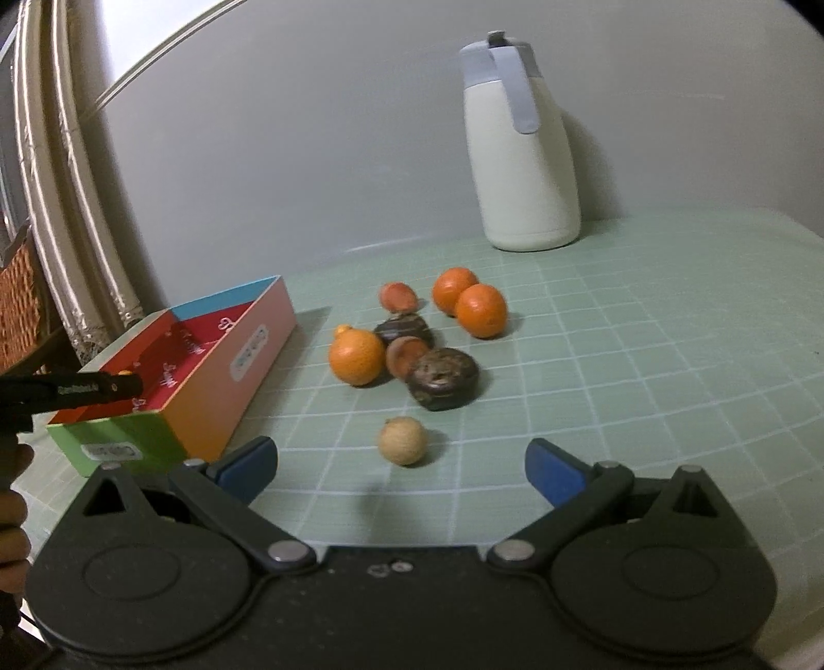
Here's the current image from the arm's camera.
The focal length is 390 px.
To put a marker next to the tall cream jug on the side nearest the small round tan fruit near [401, 440], should it go on the left or right of the tall cream jug in the photo?
(A) left
(B) right
Answer:
(A)
If a robot misplaced the small round tan fruit near [401, 440] onto the tall cream jug's location, which direction in the image fixes it, left or right?
(A) right
(B) left
Answer:
(B)
